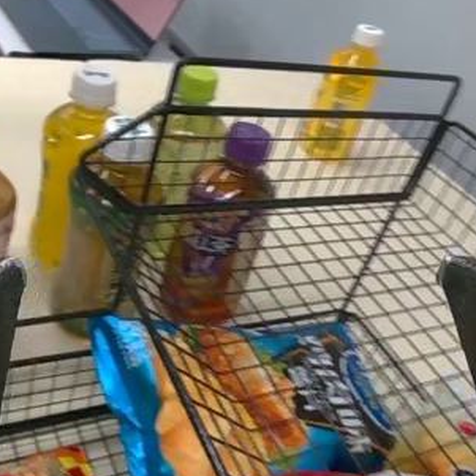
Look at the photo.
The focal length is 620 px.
Before I do anything, I need to know how wide the white cap seen at (94, 86) is. Give it in inches. Tell me briefly.
Around 1.1 inches, I'd say.
Depth of the purple-capped bottle seen at (212, 252) from the viewer? Give it in inches. Tell me briefly.
15.1 inches or so.
Find the real distance, not the image one, between the purple-capped bottle seen at (212, 252) and the white cap seen at (94, 86). Give it in inches. Tell me briefly.
That's roughly 5.0 inches.
The white cap seen at (94, 86) — depth? Give it in inches. Tell me briefly.
It's about 15.1 inches away.
